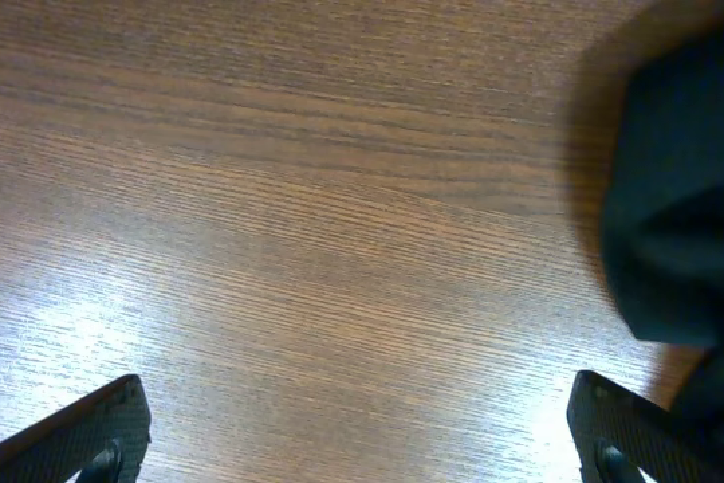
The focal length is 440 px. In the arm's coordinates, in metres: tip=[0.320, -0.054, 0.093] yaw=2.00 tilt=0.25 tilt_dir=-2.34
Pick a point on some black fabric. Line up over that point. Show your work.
Black fabric: at (696, 216)
Spot straight below the gripper: (381, 266)
Gap right in the image ≈ 0.123 m
Gap up in the image ≈ 0.027 m
Image right, in the arm's axes = (cos(yaw), sin(yaw)) = (cos(2.00), sin(2.00)) = (-0.416, 0.909)
Image up, in the arm's axes = (-sin(yaw), cos(yaw)) = (-0.909, -0.416)
Move = gap right * image right + gap up * image up = 0.123 * (-0.416, 0.909) + 0.027 * (-0.909, -0.416) = (-0.076, 0.101) m
Target = tip + move = (0.320, -0.054) + (-0.076, 0.101) = (0.244, 0.047) m
Distance to move = sqrt((-0.076)^2 + 0.101^2) = 0.126 m
Already lined up (within 0.02 m)? 0.126 >= 0.02, so no
